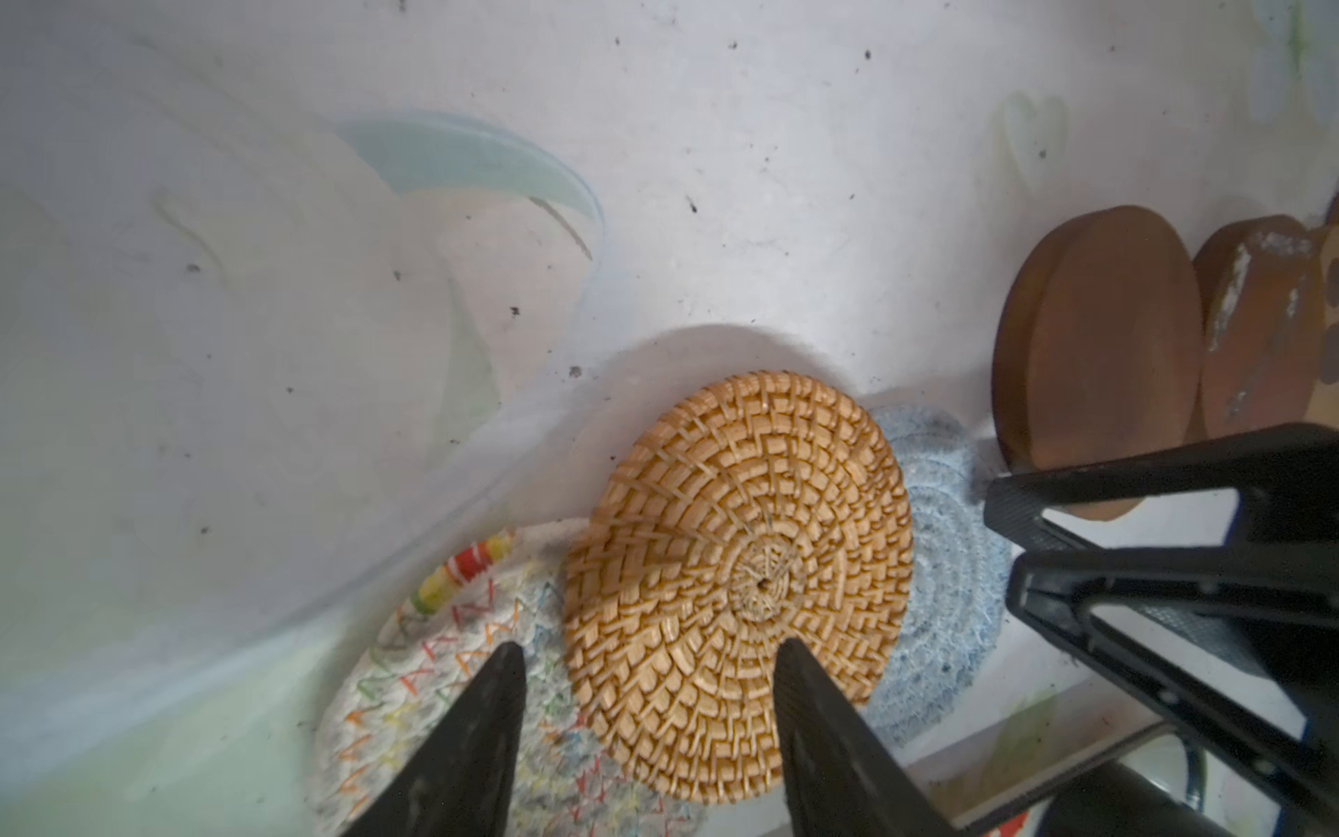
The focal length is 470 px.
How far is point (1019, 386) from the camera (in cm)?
16.1
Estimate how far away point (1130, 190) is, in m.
0.19
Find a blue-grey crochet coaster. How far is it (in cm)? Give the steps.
Location: (941, 579)
Opposite edges: (932, 725), (949, 415)
Size in the image = √((949 − 932)² + (725 − 415)²) = 310 px
Real size ≈ 10.6 cm
Distance from the camera = focal length × real size / size in the image = 470 × 10.6 / 310 = 16.1 cm
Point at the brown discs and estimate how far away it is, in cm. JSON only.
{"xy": [1100, 347], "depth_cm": 17.0}
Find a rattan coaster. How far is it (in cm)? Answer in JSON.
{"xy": [740, 579], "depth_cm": 12.5}
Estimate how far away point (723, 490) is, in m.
0.12
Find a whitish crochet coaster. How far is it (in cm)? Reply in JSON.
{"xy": [434, 689], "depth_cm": 10.8}
